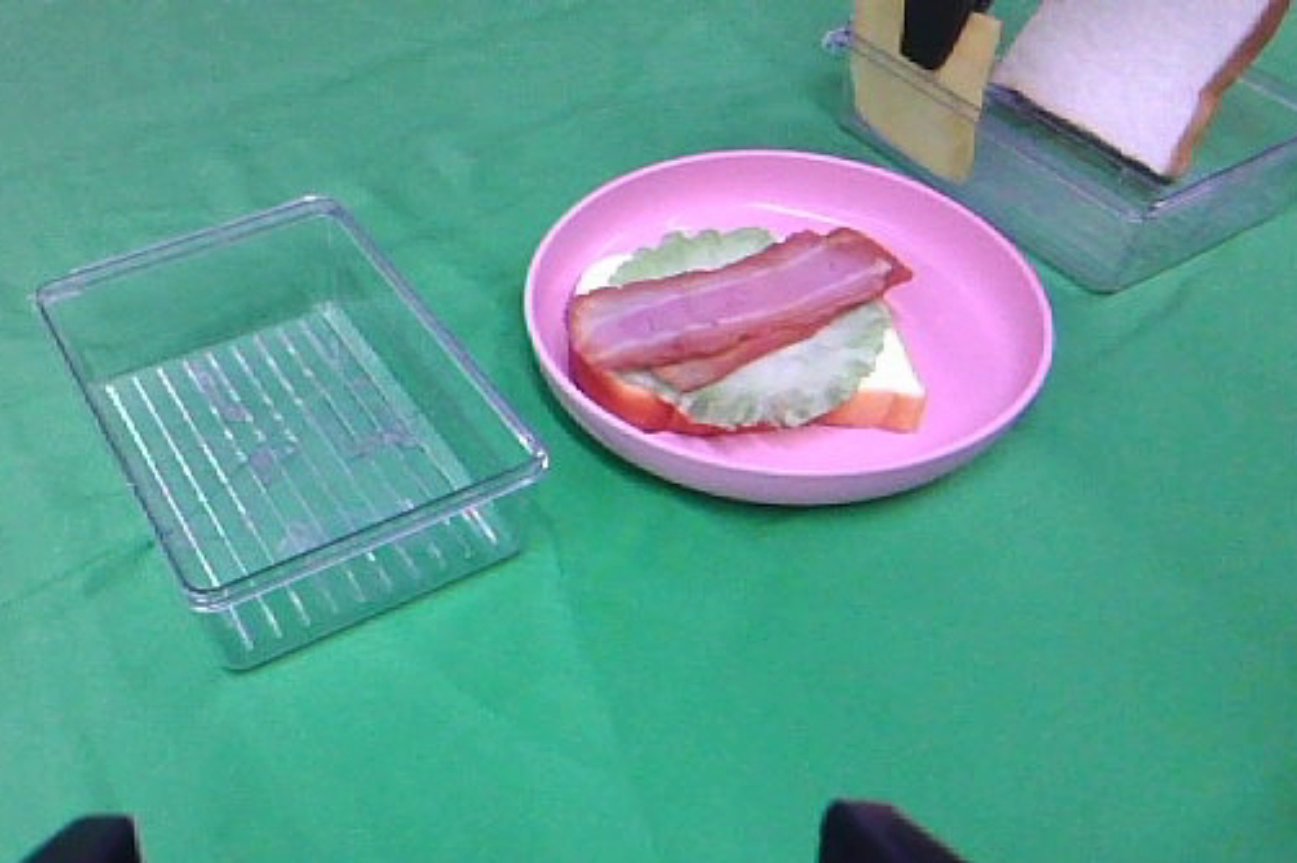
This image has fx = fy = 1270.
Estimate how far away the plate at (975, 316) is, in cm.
50.2
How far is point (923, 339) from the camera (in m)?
0.540
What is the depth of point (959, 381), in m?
0.521
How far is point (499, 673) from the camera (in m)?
0.441
